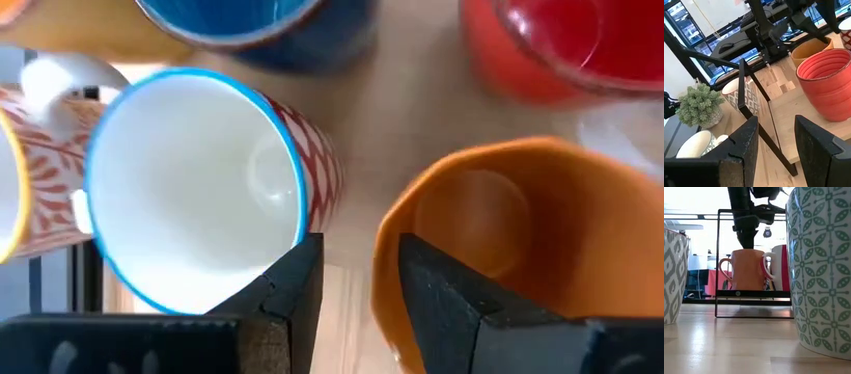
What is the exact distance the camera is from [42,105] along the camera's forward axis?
12.4cm

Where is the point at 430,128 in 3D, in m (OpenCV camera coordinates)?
(0.053, -0.033, 0.186)

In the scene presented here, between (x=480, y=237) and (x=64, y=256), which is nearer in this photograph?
(x=480, y=237)

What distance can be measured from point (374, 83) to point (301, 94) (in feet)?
0.15

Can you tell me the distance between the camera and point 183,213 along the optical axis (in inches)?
5.19

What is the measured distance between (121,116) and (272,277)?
0.07 metres

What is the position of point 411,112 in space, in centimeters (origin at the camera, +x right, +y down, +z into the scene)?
(4.3, -4.4, 18.7)

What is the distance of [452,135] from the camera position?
183mm

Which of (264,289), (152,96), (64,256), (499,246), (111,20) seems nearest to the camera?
(264,289)

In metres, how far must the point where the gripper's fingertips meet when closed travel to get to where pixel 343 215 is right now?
0.10

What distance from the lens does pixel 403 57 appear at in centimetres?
18.5

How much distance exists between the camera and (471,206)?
0.583 ft

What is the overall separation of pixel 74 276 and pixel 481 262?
35.2 cm

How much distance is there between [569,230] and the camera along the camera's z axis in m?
0.13

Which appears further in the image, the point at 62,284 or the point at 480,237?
the point at 62,284

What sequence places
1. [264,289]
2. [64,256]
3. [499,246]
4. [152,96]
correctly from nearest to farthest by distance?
[264,289] < [152,96] < [499,246] < [64,256]

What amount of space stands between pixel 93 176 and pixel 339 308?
19.9 centimetres

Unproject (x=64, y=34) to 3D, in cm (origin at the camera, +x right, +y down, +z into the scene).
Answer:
(-11.3, -6.5, 13.8)

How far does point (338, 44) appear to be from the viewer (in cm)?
14.2

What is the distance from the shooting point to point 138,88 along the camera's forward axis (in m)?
0.10

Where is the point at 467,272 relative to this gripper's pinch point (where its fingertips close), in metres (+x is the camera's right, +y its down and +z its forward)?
(0.020, 0.000, -0.033)

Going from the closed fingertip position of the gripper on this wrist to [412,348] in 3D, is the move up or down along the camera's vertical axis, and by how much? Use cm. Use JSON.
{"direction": "down", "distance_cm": 2.8}

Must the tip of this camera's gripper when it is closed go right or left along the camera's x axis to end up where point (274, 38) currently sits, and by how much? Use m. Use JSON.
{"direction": "left", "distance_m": 0.028}

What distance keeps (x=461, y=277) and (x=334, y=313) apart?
0.21 m

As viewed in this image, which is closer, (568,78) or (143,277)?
(568,78)

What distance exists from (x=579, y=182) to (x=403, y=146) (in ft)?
0.31

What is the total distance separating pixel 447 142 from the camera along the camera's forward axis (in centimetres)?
18.5
